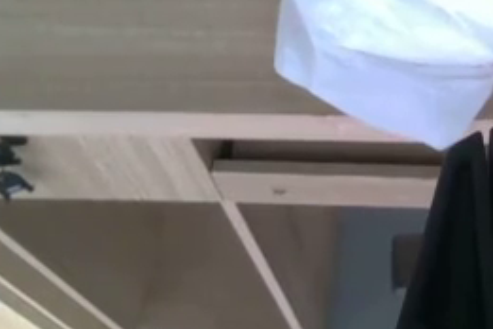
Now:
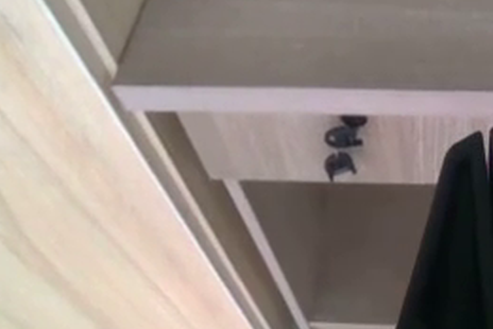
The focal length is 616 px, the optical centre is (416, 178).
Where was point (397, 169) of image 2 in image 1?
[89, 186]
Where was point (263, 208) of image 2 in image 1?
[9, 224]
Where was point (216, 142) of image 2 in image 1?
out of view
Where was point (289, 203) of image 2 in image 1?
[82, 215]
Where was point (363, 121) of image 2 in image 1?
[23, 141]
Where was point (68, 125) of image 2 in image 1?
out of view
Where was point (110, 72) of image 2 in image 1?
out of view
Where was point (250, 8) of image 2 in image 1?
out of view
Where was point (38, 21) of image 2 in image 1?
out of view
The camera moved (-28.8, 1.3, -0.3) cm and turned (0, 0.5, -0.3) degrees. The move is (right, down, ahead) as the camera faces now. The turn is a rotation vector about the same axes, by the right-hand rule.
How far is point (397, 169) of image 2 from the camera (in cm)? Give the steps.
Same point in image 1: (89, 186)
Lens distortion: small
Without the rotation = (89, 186) rotated by (0, -0.5, 0.3) degrees = (82, 184)
Parallax in x = 82 − 397 = -315 px
Pixels from centre = 82 − 416 = -334 px
Depth = (focal length × move right − pixels from centre × move ahead) ÷ parallax = (616 × (-28.8) − (-334) × (-0.3)) ÷ (-315) = (-17740.8 − 100.2) ÷ (-315) = -17841 ÷ (-315) = 56.6 cm
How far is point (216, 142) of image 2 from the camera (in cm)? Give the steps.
Same point in image 1: out of view, so can't triangulate
Estimated depth ≈ 54.1 cm
